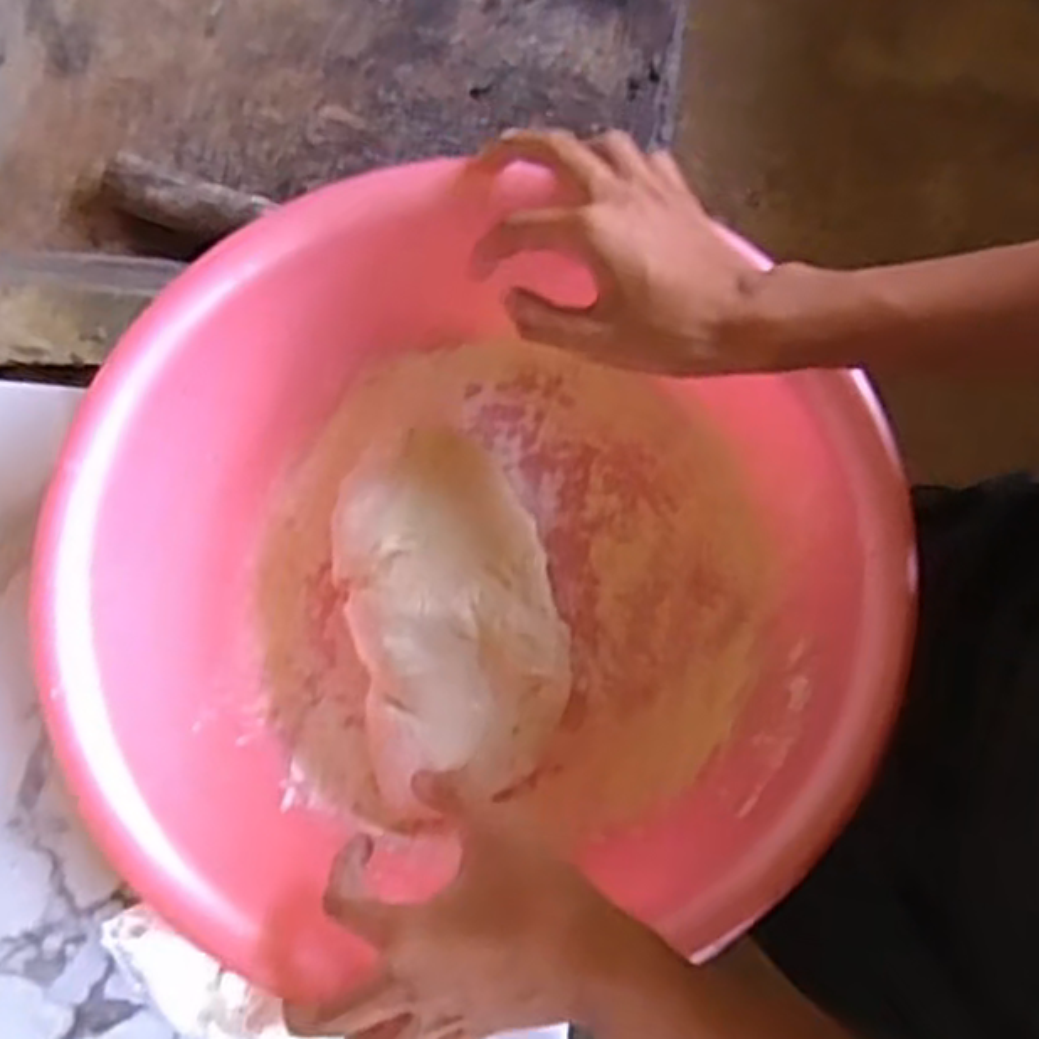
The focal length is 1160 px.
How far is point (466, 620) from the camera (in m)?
0.599
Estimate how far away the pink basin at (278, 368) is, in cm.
61.0
